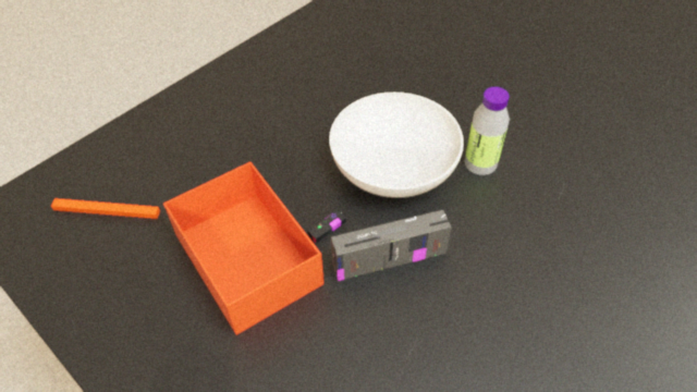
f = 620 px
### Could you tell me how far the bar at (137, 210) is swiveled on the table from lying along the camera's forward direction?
83°

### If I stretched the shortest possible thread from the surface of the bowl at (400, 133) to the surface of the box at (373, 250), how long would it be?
4 cm

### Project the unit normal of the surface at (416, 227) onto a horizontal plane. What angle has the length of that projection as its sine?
0°

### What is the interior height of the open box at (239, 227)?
6 cm

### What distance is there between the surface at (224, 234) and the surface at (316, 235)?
12 cm

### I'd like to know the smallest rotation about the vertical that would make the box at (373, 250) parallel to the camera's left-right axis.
16°

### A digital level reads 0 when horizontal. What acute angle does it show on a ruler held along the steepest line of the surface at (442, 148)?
42°

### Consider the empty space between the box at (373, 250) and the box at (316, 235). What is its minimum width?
4 cm

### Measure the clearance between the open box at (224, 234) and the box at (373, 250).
2 cm

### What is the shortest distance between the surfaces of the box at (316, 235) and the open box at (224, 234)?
2 cm

